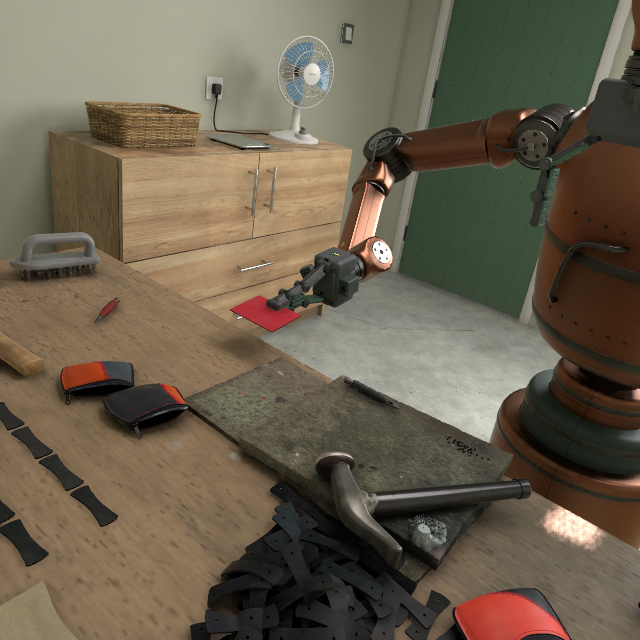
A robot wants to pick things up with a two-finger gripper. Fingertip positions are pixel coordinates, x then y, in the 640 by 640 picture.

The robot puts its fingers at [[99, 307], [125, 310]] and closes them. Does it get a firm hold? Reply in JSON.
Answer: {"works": true}

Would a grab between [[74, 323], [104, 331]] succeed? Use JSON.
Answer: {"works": false, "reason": "misses"}

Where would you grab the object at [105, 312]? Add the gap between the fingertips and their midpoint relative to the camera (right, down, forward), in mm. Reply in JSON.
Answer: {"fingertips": [[98, 308], [121, 311]], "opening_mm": 41, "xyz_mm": [-378, -18, 1030]}

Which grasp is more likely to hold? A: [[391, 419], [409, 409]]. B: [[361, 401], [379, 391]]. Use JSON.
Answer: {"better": "B", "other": "slips"}

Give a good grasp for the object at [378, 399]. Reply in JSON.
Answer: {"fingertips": [[365, 403], [383, 393]]}

